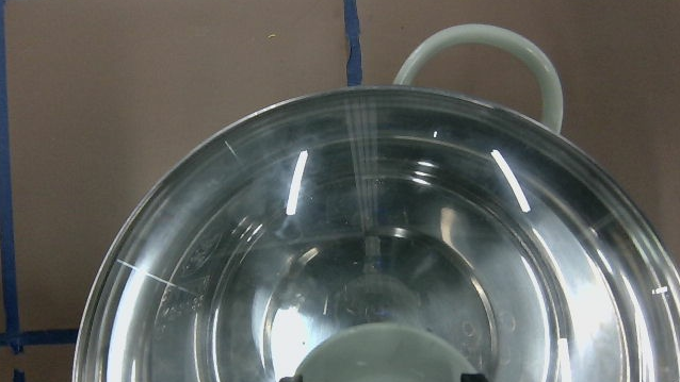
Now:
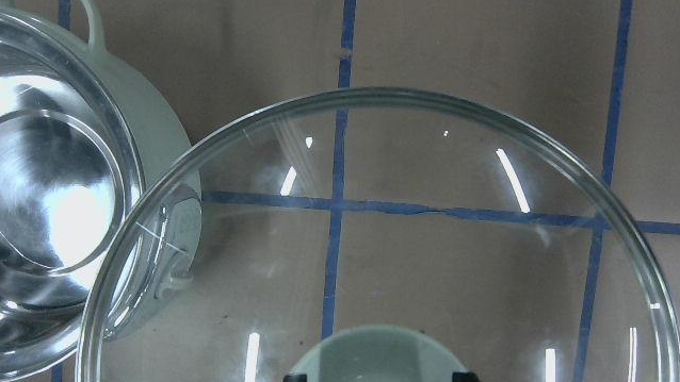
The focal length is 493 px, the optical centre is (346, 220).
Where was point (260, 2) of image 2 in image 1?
[611, 49]
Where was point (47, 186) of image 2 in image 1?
hidden
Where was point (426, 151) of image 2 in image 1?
out of view
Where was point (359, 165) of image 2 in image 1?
out of view
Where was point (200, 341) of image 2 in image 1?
out of view
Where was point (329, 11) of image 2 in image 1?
out of view
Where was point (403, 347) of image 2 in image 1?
moved
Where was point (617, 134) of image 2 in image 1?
out of view
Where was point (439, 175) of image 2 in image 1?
out of view
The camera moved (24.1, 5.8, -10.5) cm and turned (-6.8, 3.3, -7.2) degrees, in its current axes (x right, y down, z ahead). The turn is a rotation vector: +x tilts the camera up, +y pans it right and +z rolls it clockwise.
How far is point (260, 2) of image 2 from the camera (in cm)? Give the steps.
In image 1: (611, 49)
Lens distortion: small
Without the rotation = (611, 49) rotated by (6.8, -3.3, 7.2) degrees = (609, 21)
Parallax in x = 609 - 260 = 349 px
Pixels from centre = 609 - 346 = 263 px
Depth = (focal length · move right - pixels from centre · move ahead) / parallax = (493 · 24.1 - 263 · (-10.5)) / 349 = (11881.3 - (-2761.5)) / 349 = 14642.8 / 349 = 42.0 cm
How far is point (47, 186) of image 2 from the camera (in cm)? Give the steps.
In image 1: hidden, so can't triangulate
Estimated depth ≈ 39.5 cm
